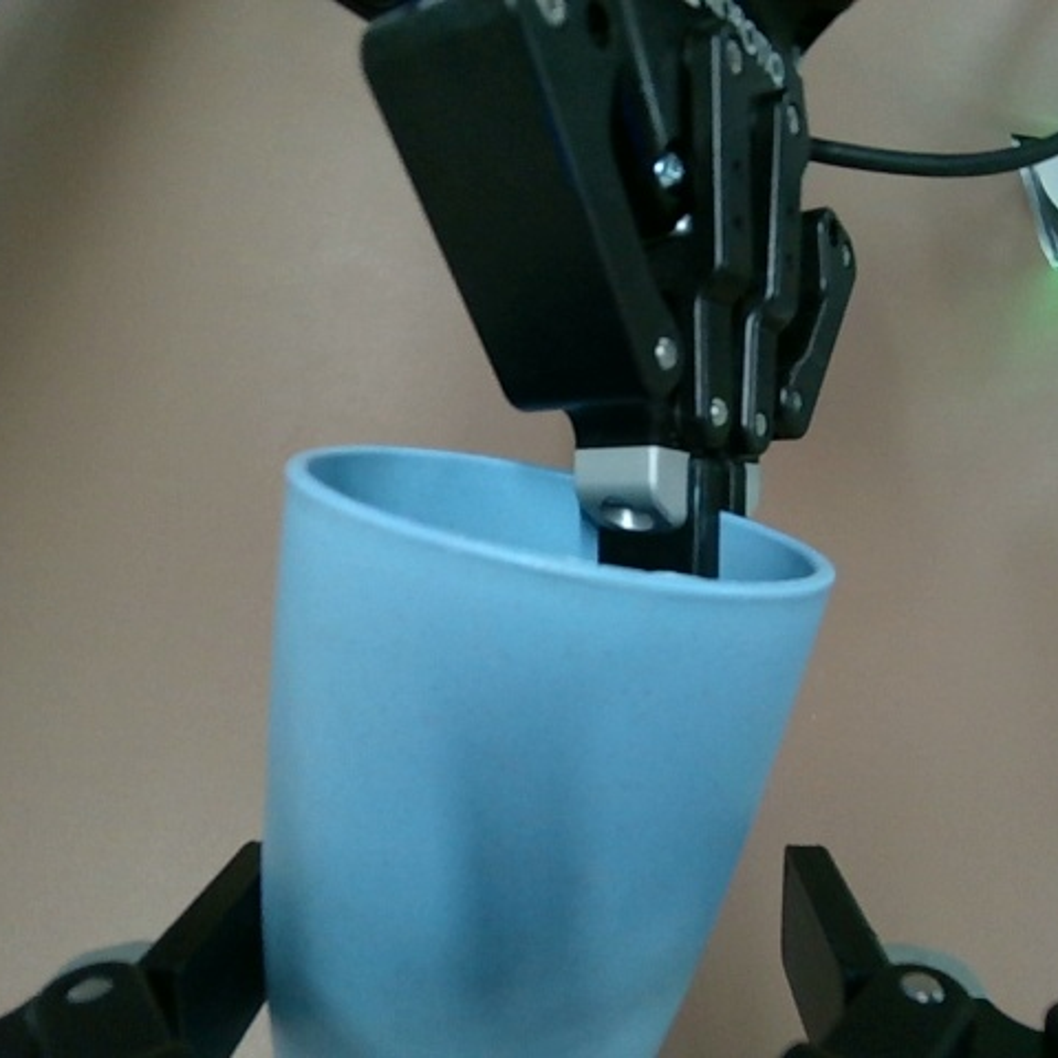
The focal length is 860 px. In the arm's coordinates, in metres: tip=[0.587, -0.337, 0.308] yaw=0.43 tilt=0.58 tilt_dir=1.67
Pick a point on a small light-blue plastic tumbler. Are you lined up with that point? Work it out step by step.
Small light-blue plastic tumbler: at (527, 732)
Going straight down, the gripper lands at: (541, 861)
Error right in the image ~ -0.011 m
Error up in the image ~ 0.010 m
Image right, in the arm's axes = (cos(yaw), sin(yaw)) = (cos(0.43), sin(0.43)) = (0.909, 0.417)
Image up, in the arm's axes = (-sin(yaw), cos(yaw)) = (-0.417, 0.909)
Move = error right * image right + error up * image up = -0.011 * (0.909, 0.417) + 0.010 * (-0.417, 0.909) = (-0.014, 0.005) m
New position = tip + move = (0.587, -0.337) + (-0.014, 0.005) = (0.573, -0.332) m
Distance to move = sqrt((-0.014)**2 + 0.005**2) = 0.015 m
Lined up (within 0.02 m)? 0.015 < 0.02, so yes
